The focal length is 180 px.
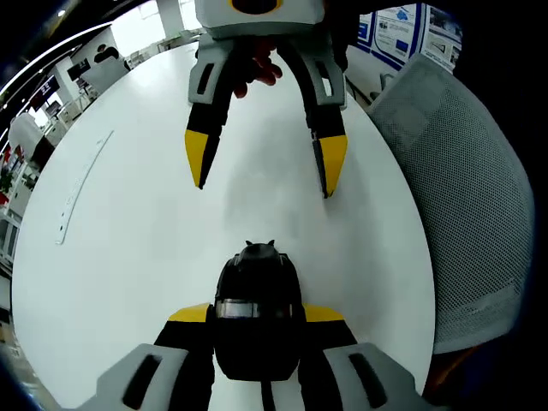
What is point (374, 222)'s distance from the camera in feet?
0.580

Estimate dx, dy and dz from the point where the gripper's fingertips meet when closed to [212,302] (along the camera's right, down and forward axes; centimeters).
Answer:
(-5.3, 2.1, 3.4)

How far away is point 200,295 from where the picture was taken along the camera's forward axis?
15.2cm

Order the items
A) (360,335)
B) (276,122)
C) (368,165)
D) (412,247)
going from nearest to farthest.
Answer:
(360,335) < (412,247) < (368,165) < (276,122)

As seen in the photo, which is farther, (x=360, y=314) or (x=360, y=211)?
(x=360, y=211)

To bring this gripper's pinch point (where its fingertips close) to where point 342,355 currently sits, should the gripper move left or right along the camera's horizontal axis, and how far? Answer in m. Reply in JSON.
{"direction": "right", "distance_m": 0.025}

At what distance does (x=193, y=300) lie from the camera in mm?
150

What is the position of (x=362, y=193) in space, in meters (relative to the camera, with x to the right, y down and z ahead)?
(0.115, -0.027, 0.194)

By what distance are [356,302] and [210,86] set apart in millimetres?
225

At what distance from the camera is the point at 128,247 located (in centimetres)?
17.5

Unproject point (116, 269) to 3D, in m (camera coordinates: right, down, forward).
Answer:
(-0.188, 0.067, 0.163)

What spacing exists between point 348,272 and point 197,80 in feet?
0.707

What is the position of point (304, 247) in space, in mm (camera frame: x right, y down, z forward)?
(37, 30, 169)

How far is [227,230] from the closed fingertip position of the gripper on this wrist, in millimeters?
89

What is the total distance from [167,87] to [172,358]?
24.41 inches

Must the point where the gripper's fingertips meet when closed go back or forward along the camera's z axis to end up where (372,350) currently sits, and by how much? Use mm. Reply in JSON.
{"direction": "back", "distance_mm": 68}

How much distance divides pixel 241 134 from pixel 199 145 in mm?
130

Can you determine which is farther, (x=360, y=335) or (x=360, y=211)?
(x=360, y=211)

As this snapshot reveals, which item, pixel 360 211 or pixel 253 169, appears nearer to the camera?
pixel 360 211

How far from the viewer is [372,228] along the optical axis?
17.4cm

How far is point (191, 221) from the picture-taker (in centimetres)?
18.6

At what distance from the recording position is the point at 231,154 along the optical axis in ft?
0.741

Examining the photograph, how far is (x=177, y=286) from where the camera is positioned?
0.511ft

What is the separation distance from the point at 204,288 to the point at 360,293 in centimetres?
15.0

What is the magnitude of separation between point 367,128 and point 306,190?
0.184 metres

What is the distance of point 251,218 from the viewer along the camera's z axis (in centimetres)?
18.5

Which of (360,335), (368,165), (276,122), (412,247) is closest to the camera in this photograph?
(360,335)
